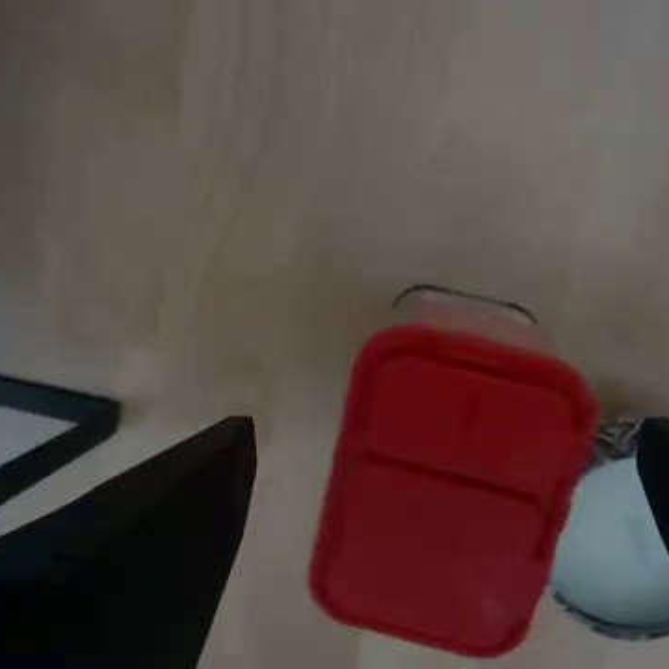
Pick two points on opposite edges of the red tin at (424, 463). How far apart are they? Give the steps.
True span ≈ 4.5 cm
Endpoints: (336, 442), (569, 500)
Span in pixels = √((569 - 336)² + (500 - 442)²) = 240 px
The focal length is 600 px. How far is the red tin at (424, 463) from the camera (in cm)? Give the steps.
Distance = focal length × true span / span in pixels = 600 × 4.5 / 240 = 11.2 cm
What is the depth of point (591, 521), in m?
0.167
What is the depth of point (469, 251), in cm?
18.7
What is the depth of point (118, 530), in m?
0.065
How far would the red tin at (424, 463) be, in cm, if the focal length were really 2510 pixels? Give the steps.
Distance = focal length × true span / span in pixels = 2510 × 4.5 / 240 = 47.1 cm
